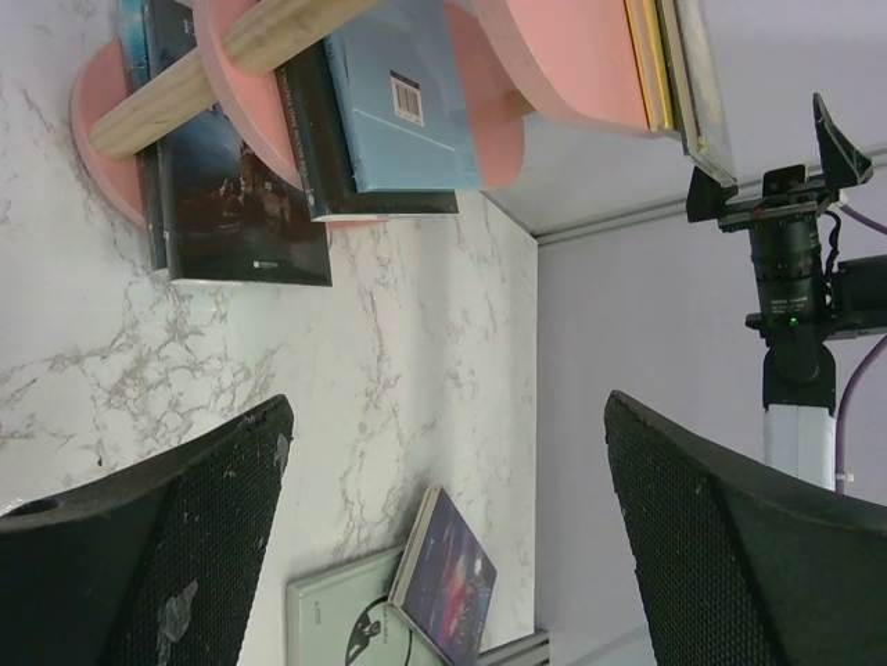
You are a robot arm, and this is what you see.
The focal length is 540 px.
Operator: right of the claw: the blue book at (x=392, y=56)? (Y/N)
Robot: N.
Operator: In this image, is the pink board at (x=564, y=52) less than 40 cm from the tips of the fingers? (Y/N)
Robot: Y.
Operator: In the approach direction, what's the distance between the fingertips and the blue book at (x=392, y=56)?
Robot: 309 mm ahead.
